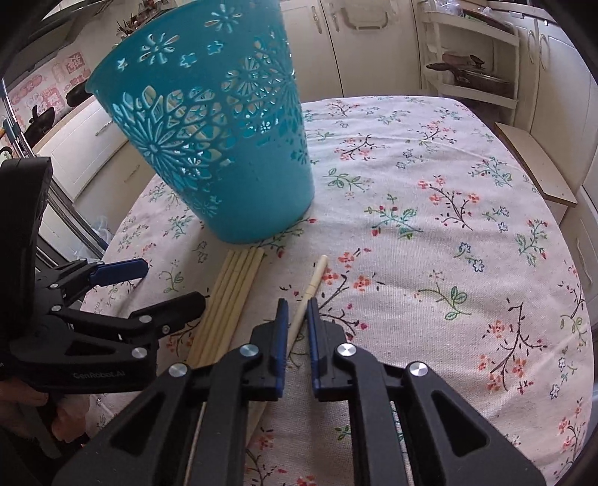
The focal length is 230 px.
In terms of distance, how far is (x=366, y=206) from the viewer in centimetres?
16.2

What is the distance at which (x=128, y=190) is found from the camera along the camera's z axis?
98.3 centimetres

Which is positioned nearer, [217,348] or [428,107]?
[217,348]

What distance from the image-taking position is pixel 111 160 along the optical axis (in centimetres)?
82.0

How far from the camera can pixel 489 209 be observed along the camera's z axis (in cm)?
13.0

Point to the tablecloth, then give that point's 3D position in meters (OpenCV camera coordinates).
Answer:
[449, 232], at (0.101, -0.012, 0.130)

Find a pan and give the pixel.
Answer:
[471,71]

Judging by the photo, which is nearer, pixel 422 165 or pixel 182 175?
pixel 182 175

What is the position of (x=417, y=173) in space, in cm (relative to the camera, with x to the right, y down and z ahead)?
(10.1, -6.6, 17.0)

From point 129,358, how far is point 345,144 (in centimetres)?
24.6

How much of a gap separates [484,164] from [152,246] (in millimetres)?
340

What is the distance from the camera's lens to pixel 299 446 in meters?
0.08

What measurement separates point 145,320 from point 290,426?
0.296 feet

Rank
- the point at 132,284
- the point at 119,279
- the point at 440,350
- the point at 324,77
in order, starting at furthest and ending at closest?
the point at 324,77, the point at 132,284, the point at 119,279, the point at 440,350

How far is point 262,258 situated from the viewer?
15.9 centimetres

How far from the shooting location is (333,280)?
136 mm

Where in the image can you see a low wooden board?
(535,161)

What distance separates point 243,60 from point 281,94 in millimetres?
33

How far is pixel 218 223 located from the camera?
0.501 ft

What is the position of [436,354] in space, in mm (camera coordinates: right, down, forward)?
(69, 52, 92)
